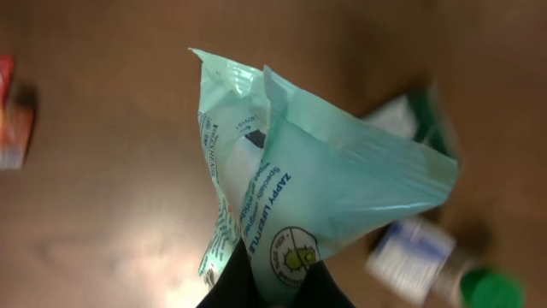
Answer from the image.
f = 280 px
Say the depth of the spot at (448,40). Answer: roughly 415 millimeters
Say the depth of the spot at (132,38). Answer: roughly 385 millimeters
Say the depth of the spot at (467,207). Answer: roughly 419 millimeters
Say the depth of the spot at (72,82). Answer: roughly 380 millimeters
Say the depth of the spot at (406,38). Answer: roughly 411 millimeters
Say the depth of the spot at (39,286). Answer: roughly 382 millimeters
